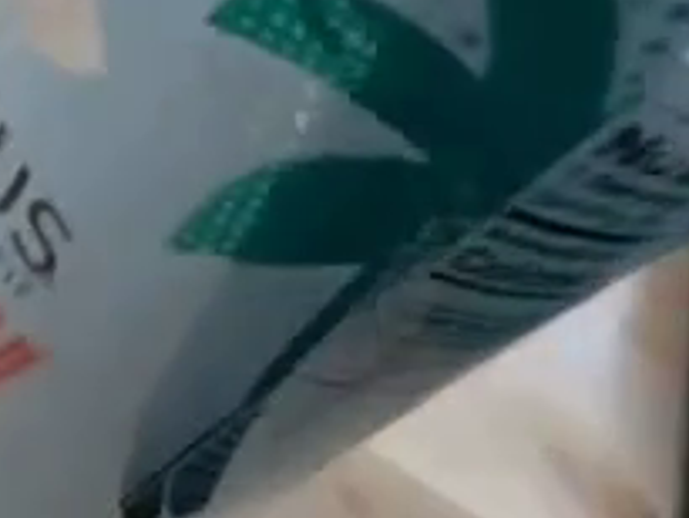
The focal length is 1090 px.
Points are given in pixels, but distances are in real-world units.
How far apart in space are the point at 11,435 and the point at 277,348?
31 mm

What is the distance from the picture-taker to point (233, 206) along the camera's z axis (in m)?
0.082

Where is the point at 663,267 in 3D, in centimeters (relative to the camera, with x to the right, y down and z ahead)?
(8.7, 0.4, 34.3)

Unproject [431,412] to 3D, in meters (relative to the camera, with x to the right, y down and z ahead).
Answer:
(0.018, 0.035, 0.255)

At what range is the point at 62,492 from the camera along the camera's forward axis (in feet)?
0.347

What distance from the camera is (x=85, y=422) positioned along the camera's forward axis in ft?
0.322

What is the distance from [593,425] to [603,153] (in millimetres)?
219

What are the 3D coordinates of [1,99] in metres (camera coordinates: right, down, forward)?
(-0.028, -0.013, 0.088)

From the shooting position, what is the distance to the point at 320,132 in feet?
0.255

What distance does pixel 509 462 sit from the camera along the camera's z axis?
26.2cm

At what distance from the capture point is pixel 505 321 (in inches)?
3.64

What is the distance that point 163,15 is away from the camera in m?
0.077

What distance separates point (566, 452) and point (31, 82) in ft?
0.703

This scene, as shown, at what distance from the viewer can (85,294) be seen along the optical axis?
0.090m

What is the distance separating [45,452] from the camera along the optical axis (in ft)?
0.335
